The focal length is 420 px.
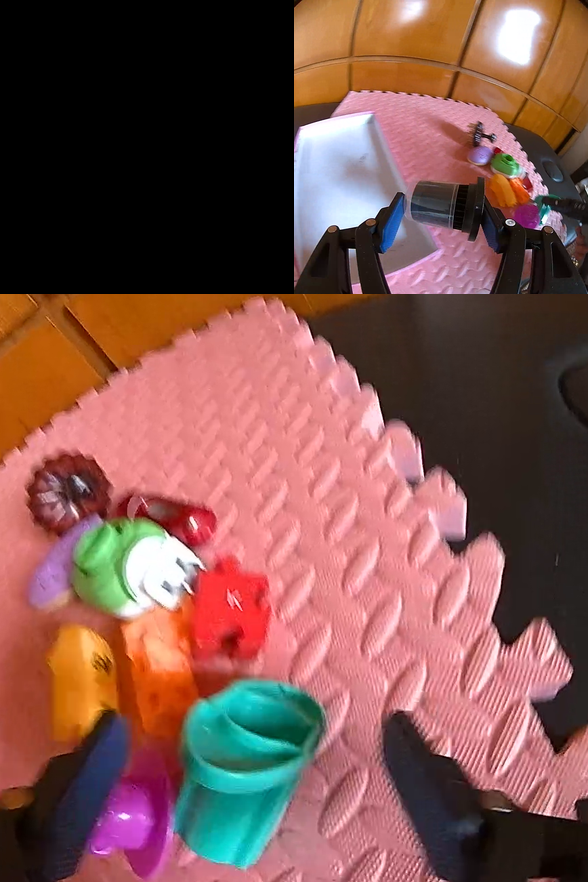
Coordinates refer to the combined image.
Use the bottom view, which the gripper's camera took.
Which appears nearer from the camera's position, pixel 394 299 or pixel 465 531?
pixel 465 531

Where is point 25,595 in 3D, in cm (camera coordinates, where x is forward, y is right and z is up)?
(27.1, -20.4, -0.5)

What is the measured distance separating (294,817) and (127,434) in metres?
0.33

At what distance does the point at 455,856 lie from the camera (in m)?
0.07

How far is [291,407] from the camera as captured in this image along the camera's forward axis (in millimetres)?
265

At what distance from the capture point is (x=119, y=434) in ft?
1.10

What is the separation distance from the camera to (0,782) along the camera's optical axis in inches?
7.63

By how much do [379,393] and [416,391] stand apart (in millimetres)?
26

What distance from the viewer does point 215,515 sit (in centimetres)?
23.6

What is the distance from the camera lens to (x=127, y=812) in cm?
11.9

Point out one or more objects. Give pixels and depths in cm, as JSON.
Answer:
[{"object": "green toy", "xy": [113, 569], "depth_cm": 18.5}, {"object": "upright teal cup", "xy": [246, 769], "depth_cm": 11.6}]

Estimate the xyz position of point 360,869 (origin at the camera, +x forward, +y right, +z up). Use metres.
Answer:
(0.124, 0.026, -0.100)

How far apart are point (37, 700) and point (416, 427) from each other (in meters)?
0.29

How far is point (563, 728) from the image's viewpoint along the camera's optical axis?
0.13 meters

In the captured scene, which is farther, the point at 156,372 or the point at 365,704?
the point at 156,372

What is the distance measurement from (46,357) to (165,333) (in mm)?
146

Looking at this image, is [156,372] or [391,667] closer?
[391,667]

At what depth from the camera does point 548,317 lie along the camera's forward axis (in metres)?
0.27
